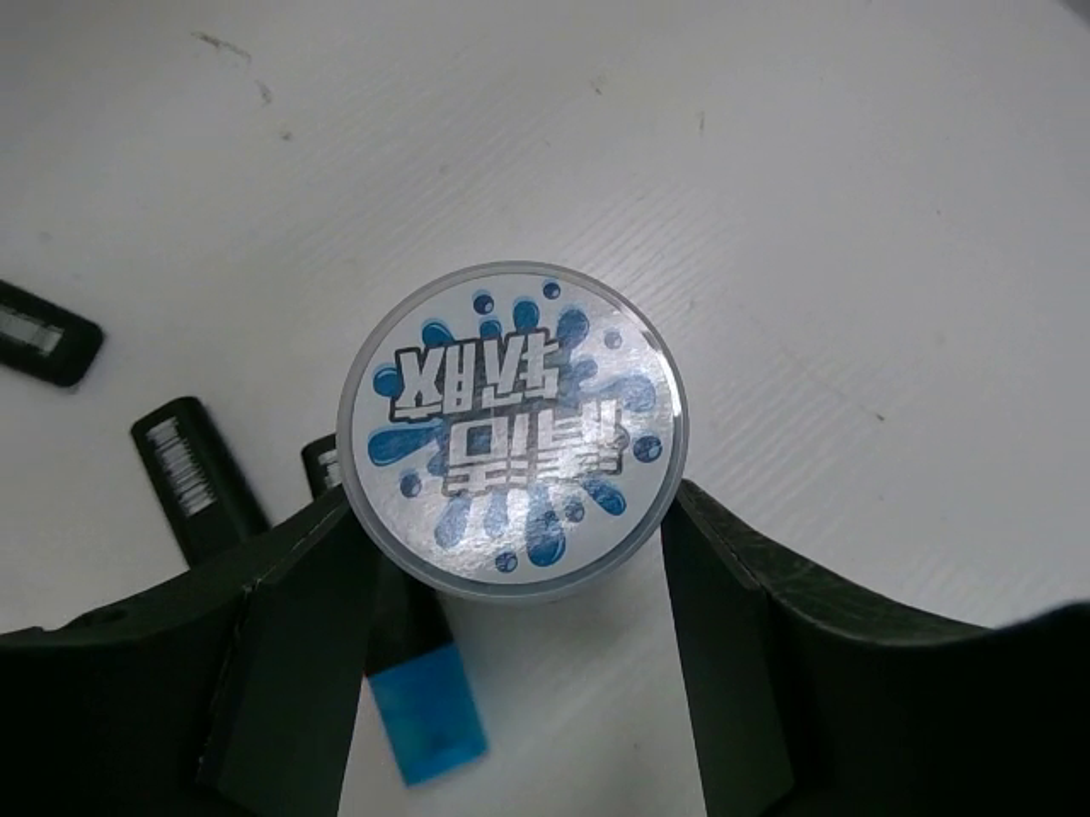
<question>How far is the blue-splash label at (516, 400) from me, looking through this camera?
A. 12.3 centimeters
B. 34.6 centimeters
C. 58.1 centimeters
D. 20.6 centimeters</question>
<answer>A</answer>
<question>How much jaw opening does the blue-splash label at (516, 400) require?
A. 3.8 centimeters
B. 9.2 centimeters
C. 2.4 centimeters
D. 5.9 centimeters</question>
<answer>D</answer>
